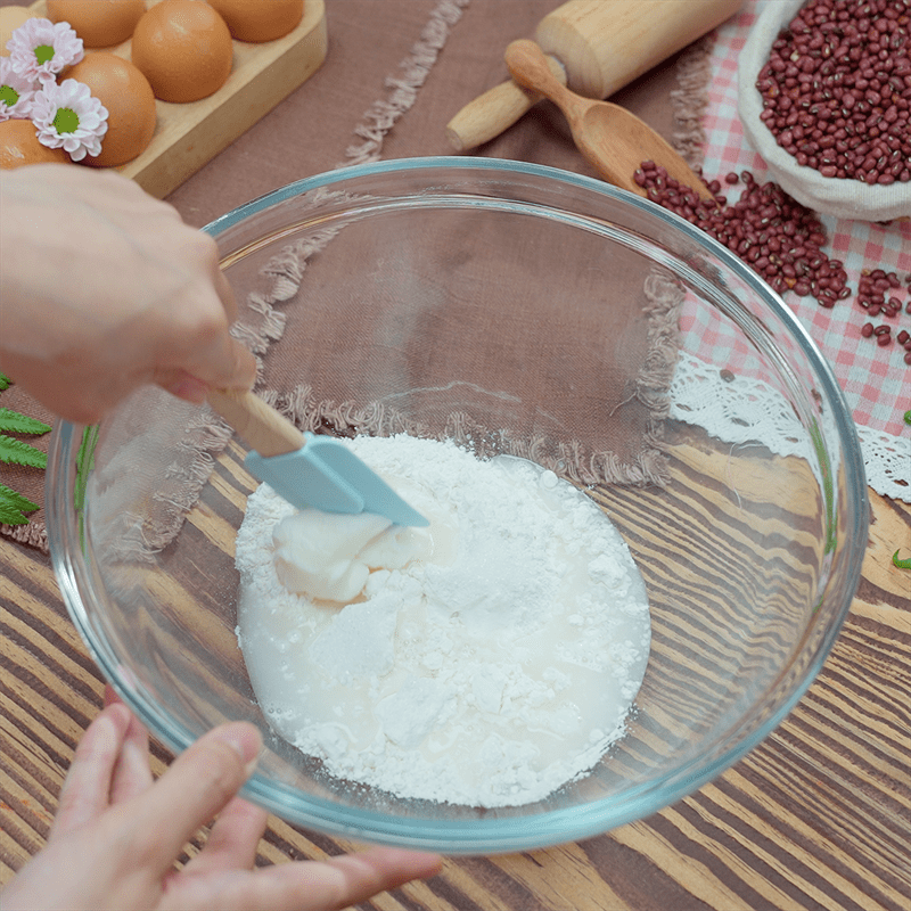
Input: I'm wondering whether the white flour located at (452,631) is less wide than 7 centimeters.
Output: no
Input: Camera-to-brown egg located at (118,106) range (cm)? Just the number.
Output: 55.0
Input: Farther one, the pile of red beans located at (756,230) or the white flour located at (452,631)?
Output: pile of red beans
